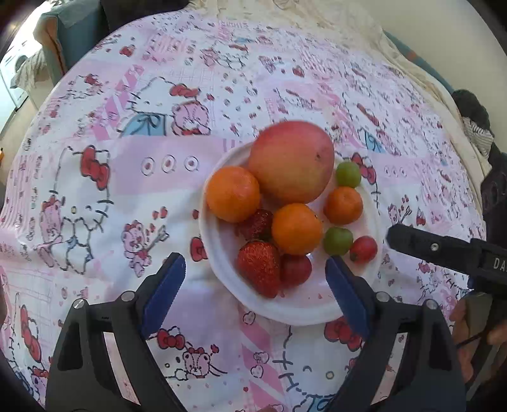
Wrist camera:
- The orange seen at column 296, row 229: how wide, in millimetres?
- About 41 millimetres, judging by the image.
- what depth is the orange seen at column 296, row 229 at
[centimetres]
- Maybe 14.1 centimetres.
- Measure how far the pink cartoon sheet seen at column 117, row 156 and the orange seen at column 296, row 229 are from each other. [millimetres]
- approx 177 millimetres
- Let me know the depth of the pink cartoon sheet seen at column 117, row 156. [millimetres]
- It's roughly 151 millimetres from the lens.
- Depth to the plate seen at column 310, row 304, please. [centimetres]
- Looks like 15.4 centimetres.
